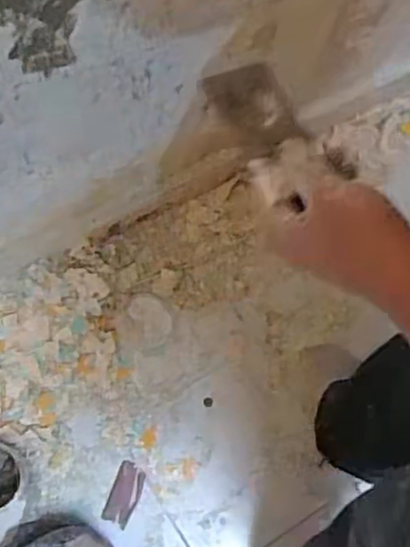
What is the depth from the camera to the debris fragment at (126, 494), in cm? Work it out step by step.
Edges: (135, 464), (113, 522)
Real size across the line of sight ≈ 10.8 cm
Size in pixels = √((135 - 113)² + (522 - 464)²) = 62 px
Focal length ≈ 660 px
Depth = focal length · real size / size in pixels = 660 · 10.8 / 62 = 115.0 cm
